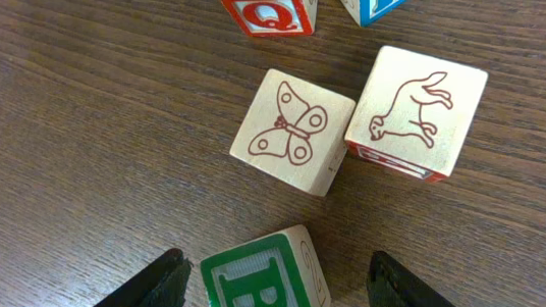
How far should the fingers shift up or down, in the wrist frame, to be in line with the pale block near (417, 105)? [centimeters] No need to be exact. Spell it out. Up by four centimetres
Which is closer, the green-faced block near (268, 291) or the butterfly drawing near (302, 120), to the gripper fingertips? The green-faced block
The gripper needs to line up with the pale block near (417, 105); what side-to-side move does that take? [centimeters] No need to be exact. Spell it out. Right by four centimetres
